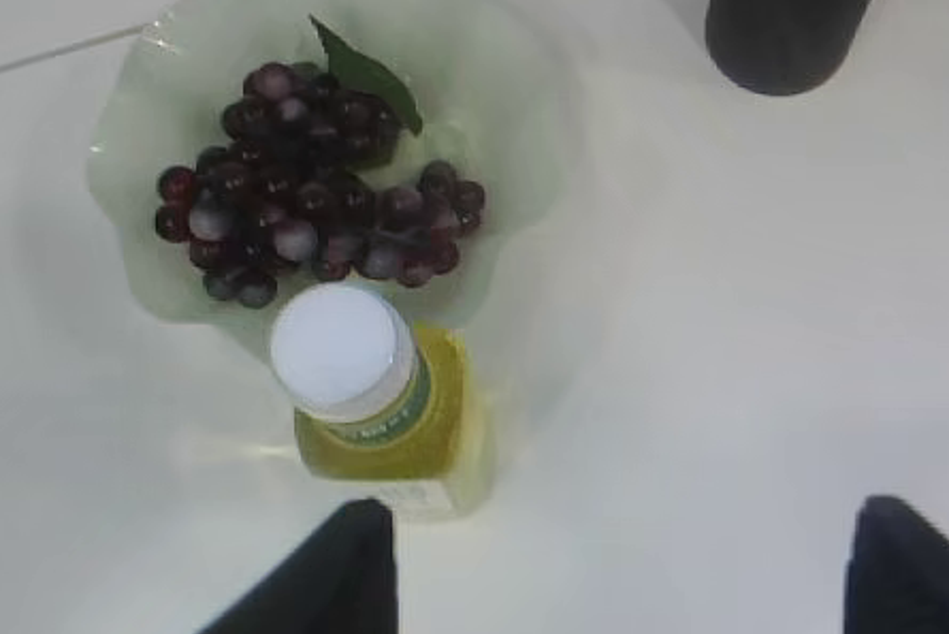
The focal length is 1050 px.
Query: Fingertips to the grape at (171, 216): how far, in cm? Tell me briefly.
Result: Close to 39.7 centimeters.
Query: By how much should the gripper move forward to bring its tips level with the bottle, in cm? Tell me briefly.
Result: 19.3 centimeters ahead.
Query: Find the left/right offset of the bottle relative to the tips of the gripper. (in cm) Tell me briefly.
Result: It comes to 7.0 centimeters left.
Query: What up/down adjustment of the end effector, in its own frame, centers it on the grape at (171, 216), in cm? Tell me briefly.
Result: Go 6.2 centimeters down.
